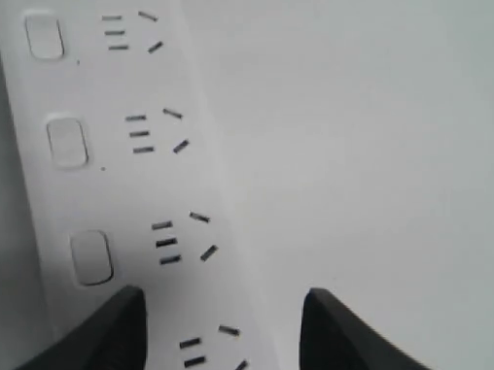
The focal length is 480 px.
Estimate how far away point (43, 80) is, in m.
0.174
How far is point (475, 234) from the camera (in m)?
0.250
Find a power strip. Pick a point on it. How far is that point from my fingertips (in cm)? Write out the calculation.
Where the fingertips would meet: at (225, 346), depth ≈ 12.0 cm
Power strip: at (119, 160), depth ≈ 17.4 cm
Forward = object depth - fingertip depth = 17.4 - 12.0 = 5.4 cm
Right of the fingertips ≈ -3.8 cm
Down from the fingertips ≈ -5.2 cm
Total distance = √(forward² + right² + down²) = √(5.4² + (-3.8)² + (-5.2)²) = 8.4 cm
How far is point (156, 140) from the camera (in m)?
0.181
